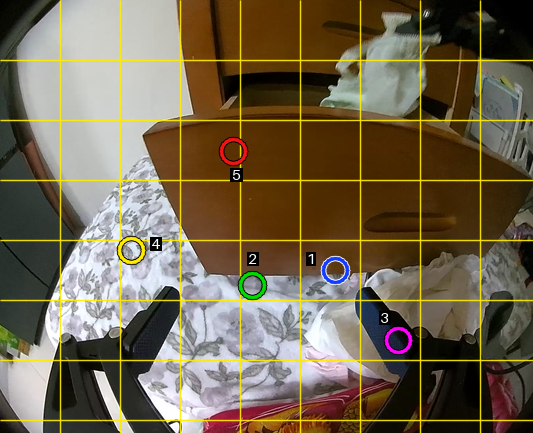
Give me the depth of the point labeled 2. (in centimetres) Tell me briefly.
I'd say 32.1cm.
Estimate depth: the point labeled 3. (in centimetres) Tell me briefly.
It's about 5.7cm away.
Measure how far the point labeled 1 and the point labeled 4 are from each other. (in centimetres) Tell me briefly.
roughly 41.0cm
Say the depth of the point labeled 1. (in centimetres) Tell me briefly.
I'd estimate 19.5cm.
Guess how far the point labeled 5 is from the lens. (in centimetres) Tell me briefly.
Roughly 10.7cm.
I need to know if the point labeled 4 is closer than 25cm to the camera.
no
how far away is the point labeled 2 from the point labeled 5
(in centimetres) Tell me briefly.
That's roughly 25.9cm.
